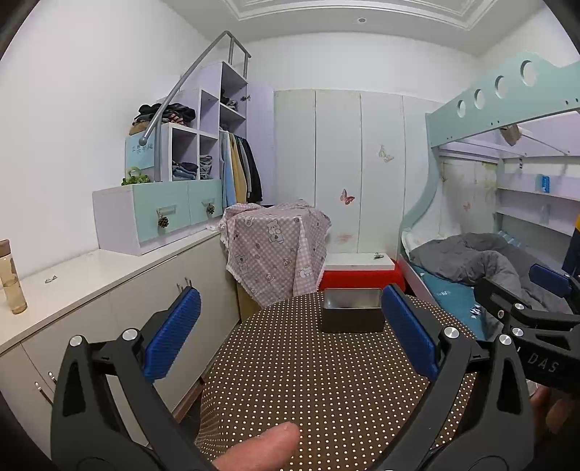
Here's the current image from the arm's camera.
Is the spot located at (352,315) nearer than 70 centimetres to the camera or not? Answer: Yes
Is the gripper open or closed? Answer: The gripper is open.
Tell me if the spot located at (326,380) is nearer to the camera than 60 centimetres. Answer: Yes
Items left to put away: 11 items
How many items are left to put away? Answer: There are 11 items left to put away.
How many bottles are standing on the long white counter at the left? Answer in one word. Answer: One
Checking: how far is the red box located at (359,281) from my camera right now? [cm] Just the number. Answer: 160.4
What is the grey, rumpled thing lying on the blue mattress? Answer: A grey blanket
